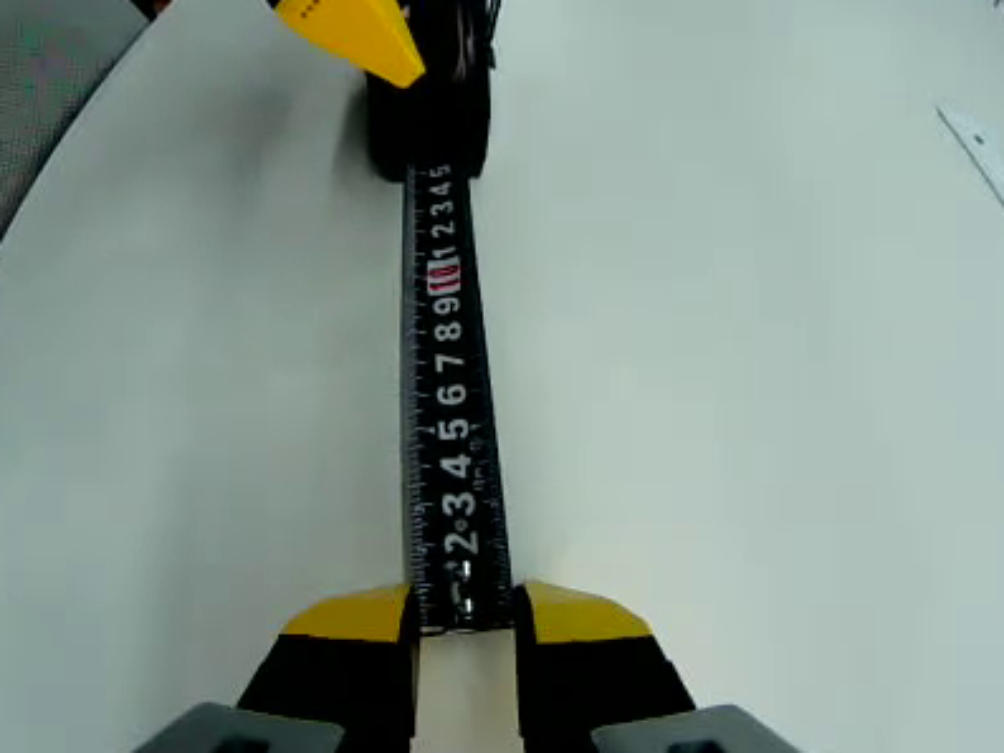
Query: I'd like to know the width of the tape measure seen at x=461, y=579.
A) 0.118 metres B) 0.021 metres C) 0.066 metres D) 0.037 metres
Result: B
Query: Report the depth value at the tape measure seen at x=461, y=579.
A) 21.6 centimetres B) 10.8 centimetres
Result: B
